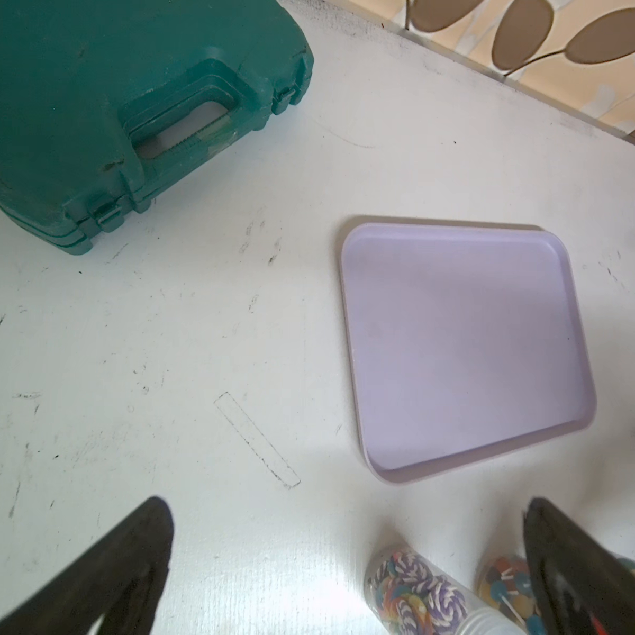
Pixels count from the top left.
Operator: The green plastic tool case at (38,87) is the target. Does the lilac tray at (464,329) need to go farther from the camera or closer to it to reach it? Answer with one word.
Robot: closer
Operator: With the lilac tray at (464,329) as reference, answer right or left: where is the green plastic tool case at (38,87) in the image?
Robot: left
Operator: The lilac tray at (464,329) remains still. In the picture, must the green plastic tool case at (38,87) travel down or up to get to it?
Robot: down
